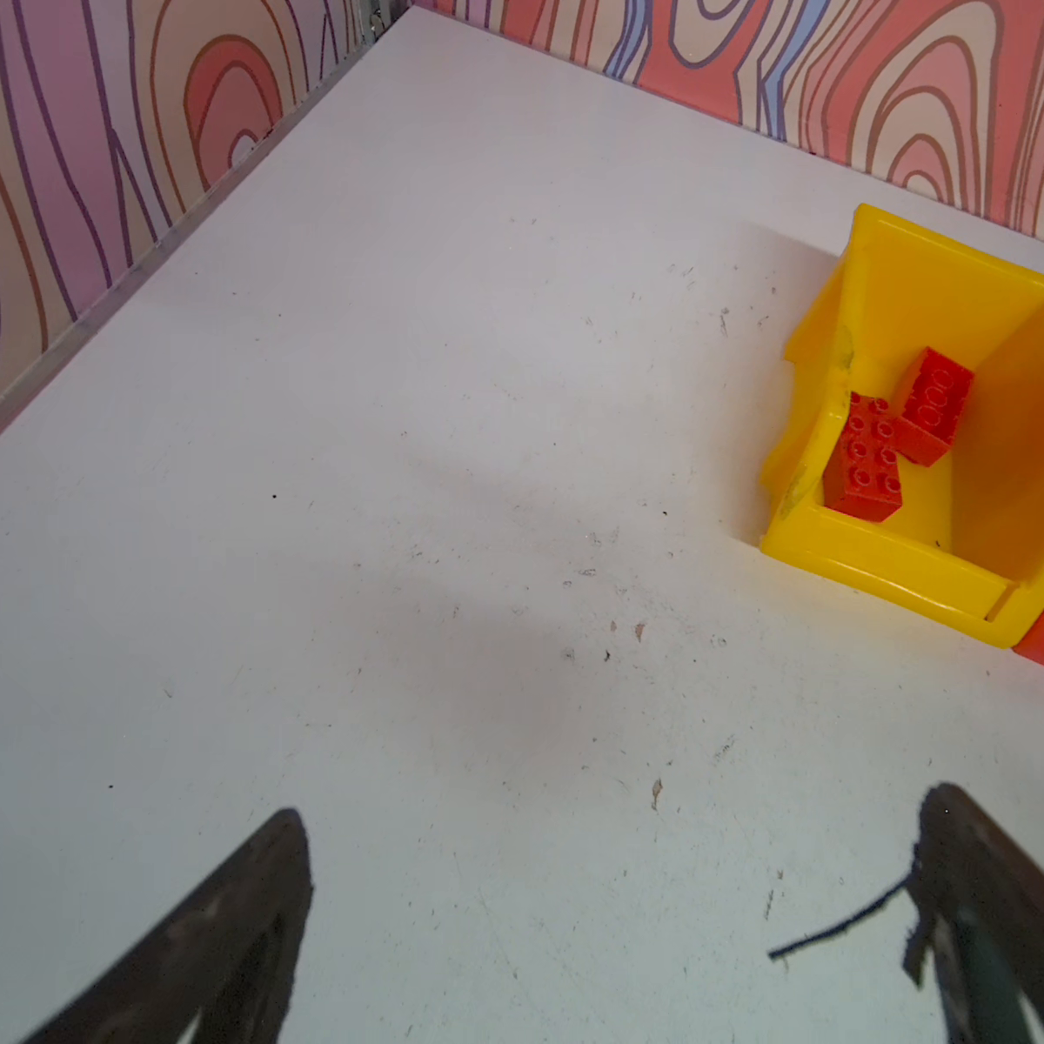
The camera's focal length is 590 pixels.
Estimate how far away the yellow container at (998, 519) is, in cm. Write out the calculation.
Actual size: about 18.5 cm
Edge pixels: (881, 596), (1013, 265)
Size in pixels = sqrt((1013 - 881)^2 + (596 - 265)^2) = 356 px
Depth = focal length * actual size / size in pixels = 590 * 18.5 / 356 = 30.7 cm
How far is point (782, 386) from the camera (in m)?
0.352
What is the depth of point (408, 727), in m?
0.238
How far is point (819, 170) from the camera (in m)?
0.463
